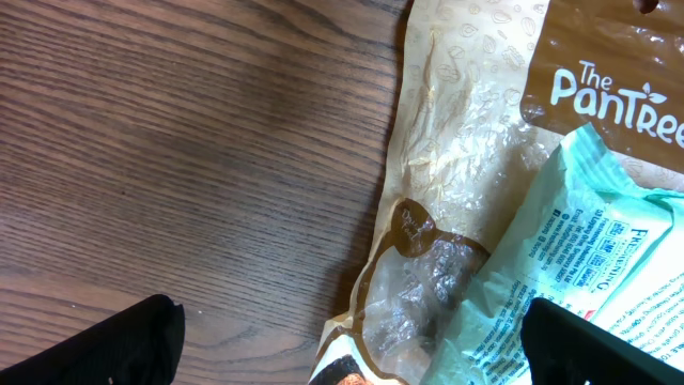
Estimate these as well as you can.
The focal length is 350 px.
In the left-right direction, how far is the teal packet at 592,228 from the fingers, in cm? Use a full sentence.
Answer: The TCP must translate sideways to align with the teal packet at 592,228, by 6.7 cm to the right.
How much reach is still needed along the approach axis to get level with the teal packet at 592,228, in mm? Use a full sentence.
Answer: The remaining forward travel before the fingers are even with the teal packet at 592,228 is 7 mm.
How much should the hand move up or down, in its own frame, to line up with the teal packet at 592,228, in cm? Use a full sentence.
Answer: For the arm to point straight at the teal packet at 592,228, its up/down shift in the tool frame is 2.4 cm up.
